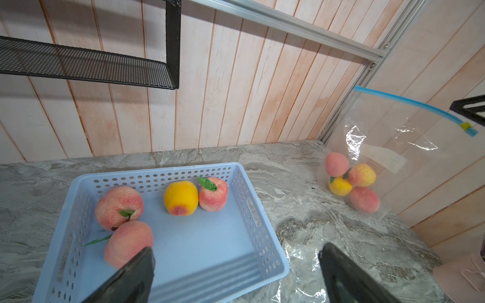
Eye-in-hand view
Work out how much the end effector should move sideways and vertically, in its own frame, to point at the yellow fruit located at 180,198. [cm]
11.9 to the left, 14.7 down
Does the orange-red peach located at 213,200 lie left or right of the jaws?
left
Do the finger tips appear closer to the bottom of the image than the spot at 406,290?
no
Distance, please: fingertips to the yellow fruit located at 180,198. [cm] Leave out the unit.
28.6
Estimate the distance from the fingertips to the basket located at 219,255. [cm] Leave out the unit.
30.0
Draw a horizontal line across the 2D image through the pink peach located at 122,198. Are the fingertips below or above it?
below
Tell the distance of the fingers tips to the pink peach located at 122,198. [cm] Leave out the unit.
30.4
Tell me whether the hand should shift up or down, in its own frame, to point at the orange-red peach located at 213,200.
down
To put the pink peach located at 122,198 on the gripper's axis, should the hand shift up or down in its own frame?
down
